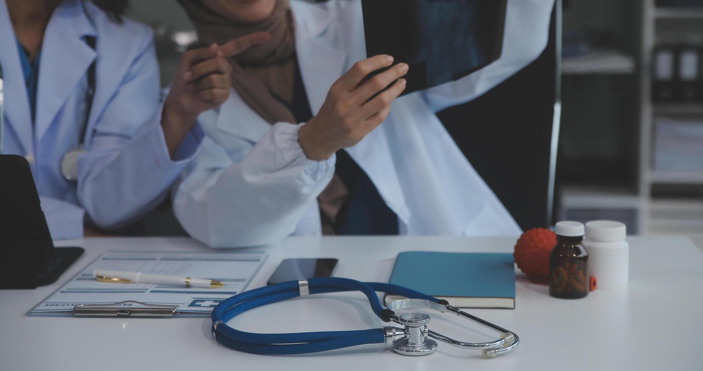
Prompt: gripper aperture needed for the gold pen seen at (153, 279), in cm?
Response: About 1.1 centimetres.

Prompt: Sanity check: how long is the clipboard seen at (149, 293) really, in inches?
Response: About 11.7 inches.

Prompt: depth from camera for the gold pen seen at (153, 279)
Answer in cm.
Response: About 119.9 centimetres.

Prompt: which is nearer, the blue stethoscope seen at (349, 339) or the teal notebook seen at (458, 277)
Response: The blue stethoscope.

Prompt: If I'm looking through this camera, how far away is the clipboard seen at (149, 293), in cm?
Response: About 116.9 centimetres.

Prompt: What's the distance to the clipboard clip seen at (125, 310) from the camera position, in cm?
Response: About 109.8 centimetres.

